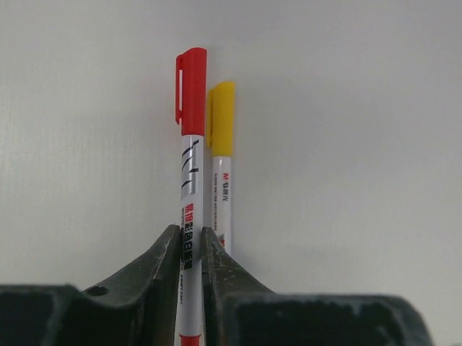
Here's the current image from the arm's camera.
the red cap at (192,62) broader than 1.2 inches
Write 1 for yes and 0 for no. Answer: 0
